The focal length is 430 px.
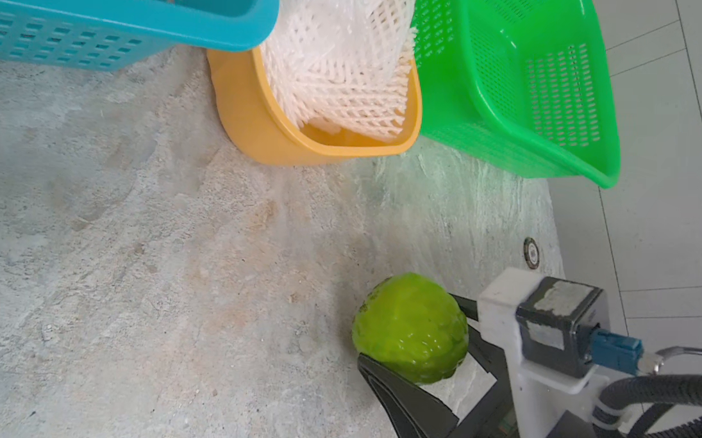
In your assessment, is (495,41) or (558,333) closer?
(558,333)

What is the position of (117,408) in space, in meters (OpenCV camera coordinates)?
(-0.122, 0.093, 0.203)

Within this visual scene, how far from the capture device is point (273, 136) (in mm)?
252

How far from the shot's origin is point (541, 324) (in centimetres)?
24.0

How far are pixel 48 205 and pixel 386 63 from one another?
242 mm

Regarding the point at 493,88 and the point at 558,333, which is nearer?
the point at 558,333

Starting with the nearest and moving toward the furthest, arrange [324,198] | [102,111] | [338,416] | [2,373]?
[2,373] < [102,111] < [338,416] < [324,198]

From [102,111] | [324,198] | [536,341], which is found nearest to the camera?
[102,111]

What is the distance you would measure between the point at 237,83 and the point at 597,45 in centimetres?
55.2

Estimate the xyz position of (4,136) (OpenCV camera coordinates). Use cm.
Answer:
(-16.9, -3.8, 18.3)

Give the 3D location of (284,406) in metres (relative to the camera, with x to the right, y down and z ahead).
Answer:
(-0.047, 0.119, 0.283)

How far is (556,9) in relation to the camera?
628 mm

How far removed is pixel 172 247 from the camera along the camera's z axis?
0.790 feet

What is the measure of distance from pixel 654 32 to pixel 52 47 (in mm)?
750

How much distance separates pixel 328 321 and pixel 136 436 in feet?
0.510

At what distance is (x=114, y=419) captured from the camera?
0.201 meters

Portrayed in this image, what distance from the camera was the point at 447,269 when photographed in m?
0.464

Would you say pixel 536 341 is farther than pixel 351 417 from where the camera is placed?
No

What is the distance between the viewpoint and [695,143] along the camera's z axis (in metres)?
0.658

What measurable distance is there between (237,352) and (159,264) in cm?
7.3

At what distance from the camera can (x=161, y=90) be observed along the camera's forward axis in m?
0.252

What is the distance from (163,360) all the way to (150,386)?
0.014 m

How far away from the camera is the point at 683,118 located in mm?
664
